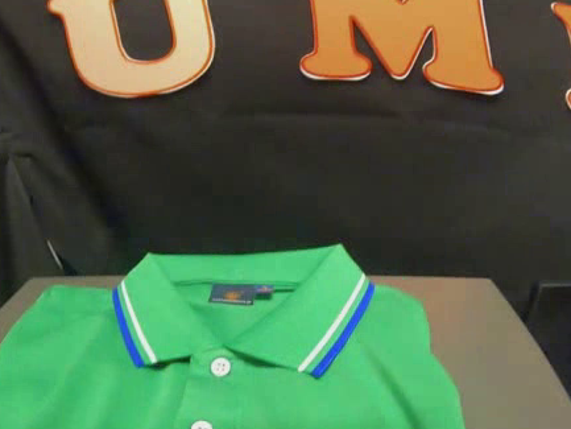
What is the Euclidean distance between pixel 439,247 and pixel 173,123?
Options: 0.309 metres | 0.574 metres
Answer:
0.574 metres
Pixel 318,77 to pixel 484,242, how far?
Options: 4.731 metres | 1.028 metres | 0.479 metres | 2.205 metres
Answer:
0.479 metres
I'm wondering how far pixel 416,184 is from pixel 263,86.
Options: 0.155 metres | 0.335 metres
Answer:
0.335 metres
